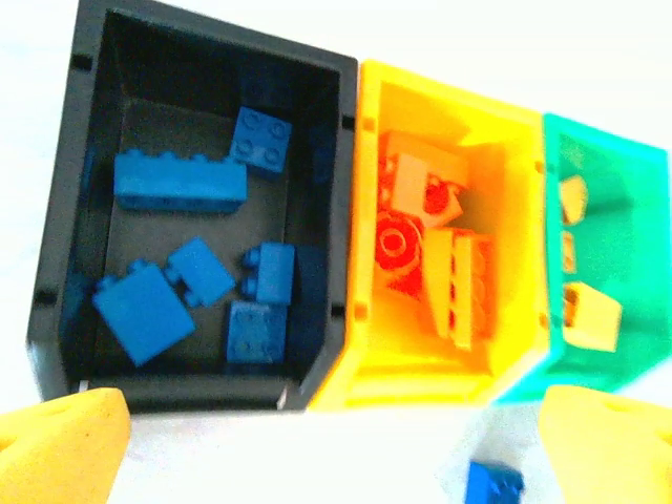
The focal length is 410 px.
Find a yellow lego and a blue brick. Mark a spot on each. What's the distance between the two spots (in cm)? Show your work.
Yellow lego: pixel (591, 328), depth ≈ 25.7 cm
Blue brick: pixel (139, 307), depth ≈ 19.4 cm
Difference across the image ≈ 25.6 cm
Depth difference = 25.7 - 19.4 = 6.3 cm
Distance = √(difference across the image² + depth difference²) = √(25.6² + 6.3²) = 26.4 cm
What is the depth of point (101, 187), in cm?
19.1
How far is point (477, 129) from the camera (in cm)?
24.8
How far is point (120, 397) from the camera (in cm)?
9.1
